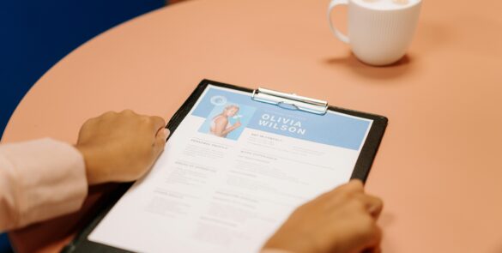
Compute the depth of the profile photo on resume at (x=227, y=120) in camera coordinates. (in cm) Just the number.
103.4

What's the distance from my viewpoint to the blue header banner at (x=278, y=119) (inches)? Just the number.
40.7

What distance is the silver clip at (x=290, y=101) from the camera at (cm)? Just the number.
105.9

